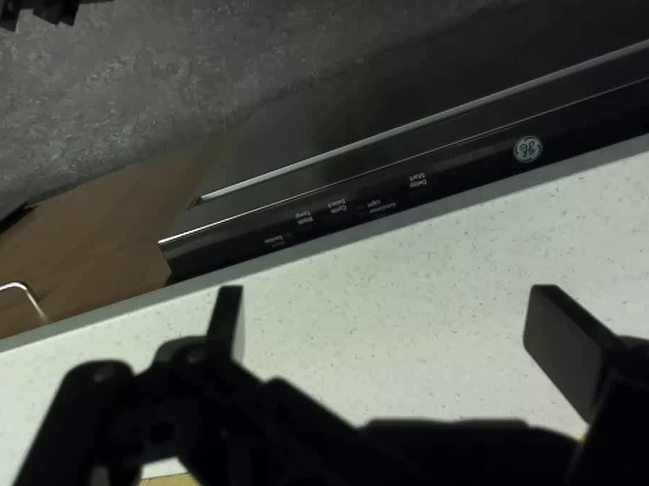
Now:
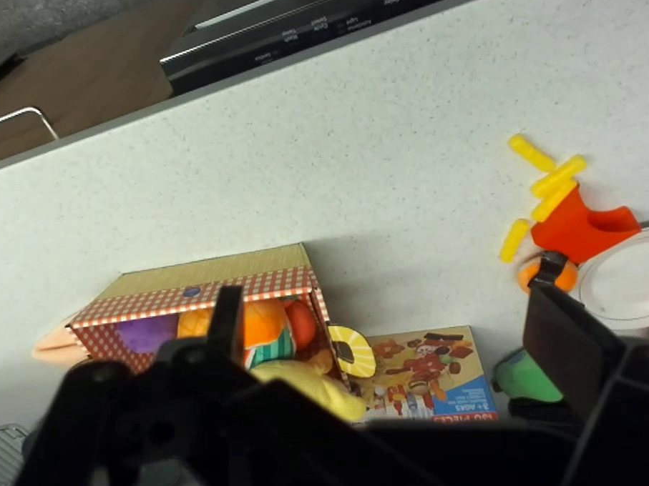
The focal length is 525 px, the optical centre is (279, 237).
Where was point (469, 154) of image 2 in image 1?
[521, 357]
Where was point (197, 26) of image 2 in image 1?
[204, 197]
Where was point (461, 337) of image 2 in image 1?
out of view
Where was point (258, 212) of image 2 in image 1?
hidden
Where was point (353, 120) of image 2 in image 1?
[379, 317]
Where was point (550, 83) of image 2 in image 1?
[616, 280]
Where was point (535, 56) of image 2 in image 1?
[596, 251]
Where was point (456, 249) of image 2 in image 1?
hidden
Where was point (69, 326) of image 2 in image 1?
out of view
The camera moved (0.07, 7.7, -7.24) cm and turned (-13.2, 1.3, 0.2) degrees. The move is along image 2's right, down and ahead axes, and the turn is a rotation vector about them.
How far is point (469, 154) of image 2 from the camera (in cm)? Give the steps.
Match in image 1: (521, 357)
Lens distortion: small
Corrected for the turn = (521, 357) rotated by (13.2, -1.3, -0.2) degrees = (501, 233)
Parallax in y = 233 - 154 = 79 px
Pixels from centre = 233 - 237 = -4 px
Depth = (focal length * move down - pixels from centre * move ahead) / parallax = (525 * 7.7 - (-4) * (-7.24)) / 79 = (4042.5 - 28.96) / 79 = 4013.54 / 79 = 50.8 cm
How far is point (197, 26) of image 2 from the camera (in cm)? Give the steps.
Match in image 1: (204, 197)
Lens distortion: small
Corrected for the turn = (204, 197) rotated by (13.2, -1.3, -0.2) degrees = (188, 71)
Parallax in y = 71 - 26 = 45 px
Pixels from centre = 71 - 237 = -166 px
Depth = (focal length * move down - pixels from centre * move ahead) / parallax = (525 * 7.7 - (-166) * (-7.24)) / 45 = (4042.5 - 1201.84) / 45 = 2840.66 / 45 = 63.1 cm
